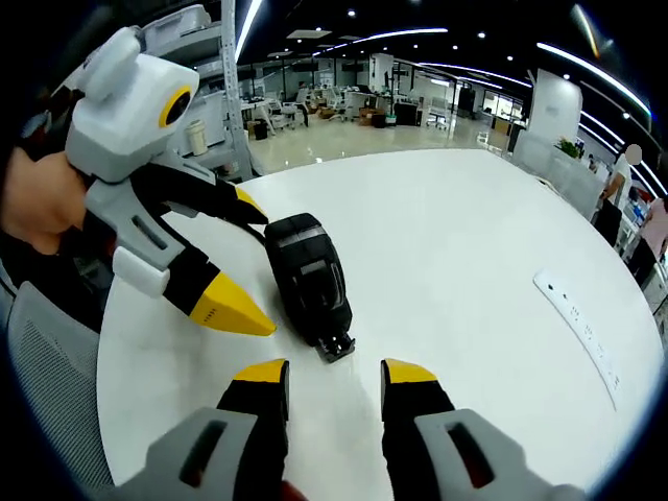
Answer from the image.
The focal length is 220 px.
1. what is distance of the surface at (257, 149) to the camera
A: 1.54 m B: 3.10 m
B
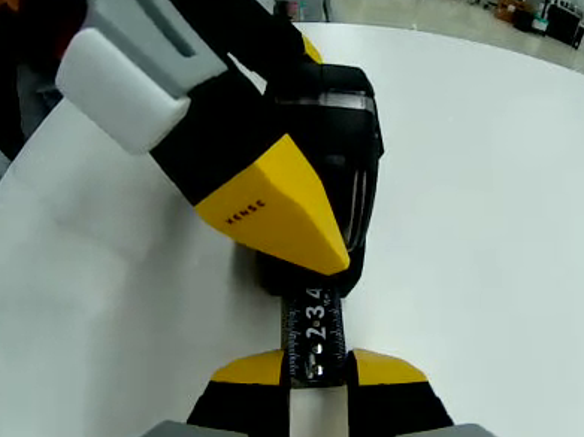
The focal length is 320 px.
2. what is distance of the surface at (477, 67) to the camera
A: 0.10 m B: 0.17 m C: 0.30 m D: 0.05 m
C
